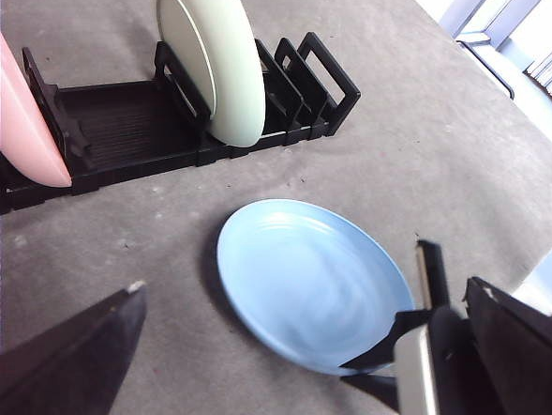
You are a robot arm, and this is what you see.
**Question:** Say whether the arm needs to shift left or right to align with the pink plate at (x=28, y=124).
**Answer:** My answer: left.

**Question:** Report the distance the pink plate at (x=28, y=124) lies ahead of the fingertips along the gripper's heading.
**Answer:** 15.0 centimetres more.

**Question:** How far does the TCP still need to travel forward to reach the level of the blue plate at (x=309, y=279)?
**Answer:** 26.5 centimetres from the fingertips.

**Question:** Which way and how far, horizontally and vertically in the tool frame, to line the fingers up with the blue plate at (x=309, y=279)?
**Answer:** It's 0.2 centimetres right and 16.3 centimetres down in the gripper's frame.

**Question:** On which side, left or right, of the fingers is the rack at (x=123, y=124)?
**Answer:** For the rack at (x=123, y=124), it's left.

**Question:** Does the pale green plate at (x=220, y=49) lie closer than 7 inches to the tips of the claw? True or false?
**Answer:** False.

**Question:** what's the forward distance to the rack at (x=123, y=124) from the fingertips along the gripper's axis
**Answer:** Looks like 34.1 centimetres.

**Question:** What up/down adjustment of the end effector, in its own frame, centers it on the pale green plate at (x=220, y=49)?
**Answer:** It's 5.7 centimetres up in the gripper's frame.

